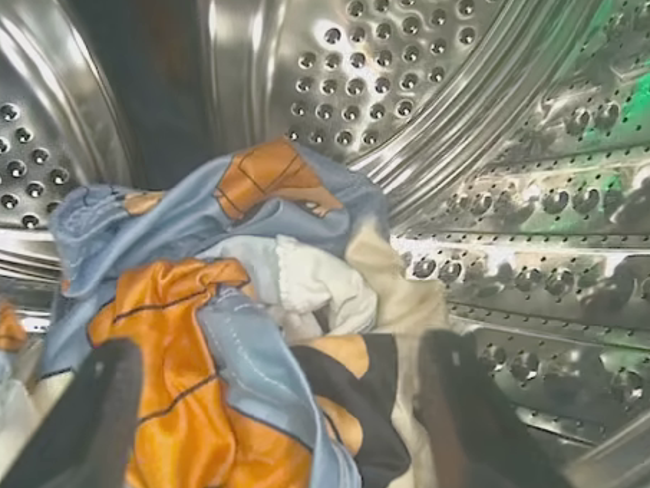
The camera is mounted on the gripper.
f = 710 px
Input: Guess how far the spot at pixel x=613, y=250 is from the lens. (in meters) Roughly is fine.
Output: 0.33 meters
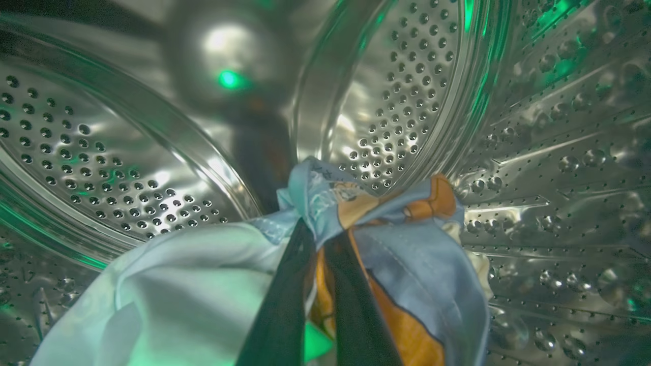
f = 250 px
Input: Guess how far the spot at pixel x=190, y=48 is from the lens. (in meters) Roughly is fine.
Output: 0.19 meters
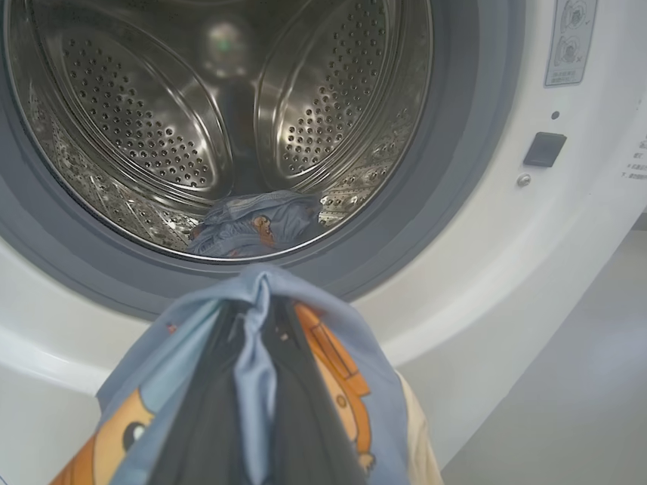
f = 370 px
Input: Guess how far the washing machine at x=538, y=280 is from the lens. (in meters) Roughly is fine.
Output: 0.31 meters
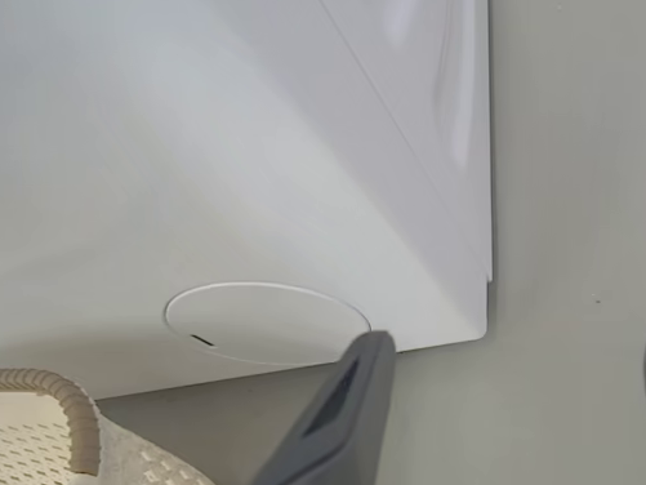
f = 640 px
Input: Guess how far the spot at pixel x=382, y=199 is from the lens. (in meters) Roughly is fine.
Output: 0.27 meters
